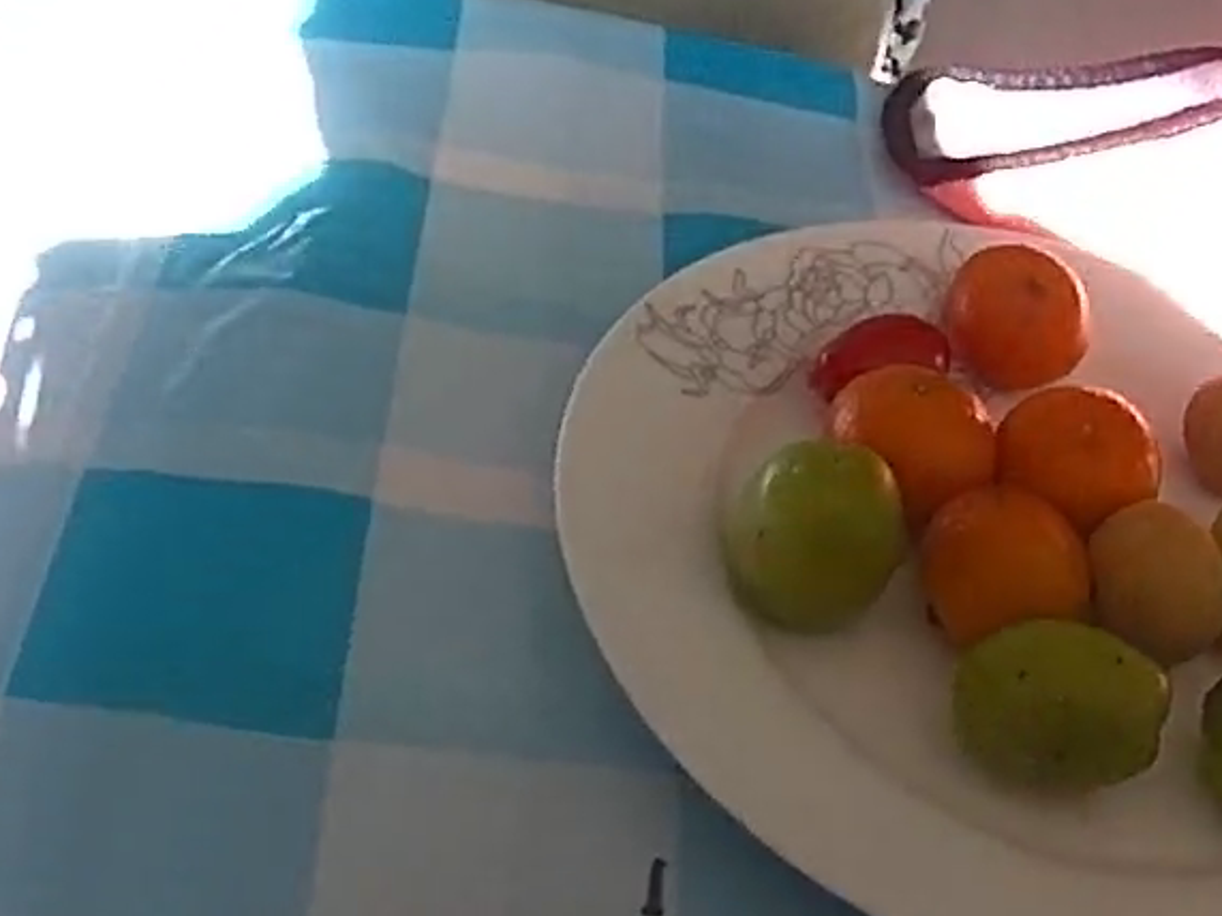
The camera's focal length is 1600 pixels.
1. Need the farther of the green fruit located at (810, 536) and the red tomato from the camera.
red tomato
2. Find the true width of the green fruit located at (810, 536). I need it in millimetres.
30
